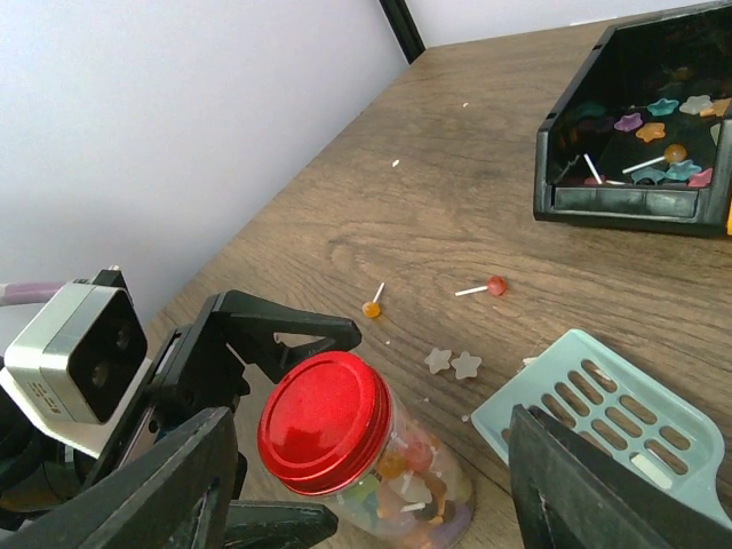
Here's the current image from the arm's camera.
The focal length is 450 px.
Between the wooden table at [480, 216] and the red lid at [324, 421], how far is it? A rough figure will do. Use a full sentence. The distance of the red lid at [324, 421] from the wooden table at [480, 216] is about 29 centimeters.
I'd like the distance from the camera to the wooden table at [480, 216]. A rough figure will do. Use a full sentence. The wooden table at [480, 216] lies at roughly 42 centimeters from the camera.
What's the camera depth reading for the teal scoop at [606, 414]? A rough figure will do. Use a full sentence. The scene depth at the teal scoop at [606, 414] is 26 centimeters.
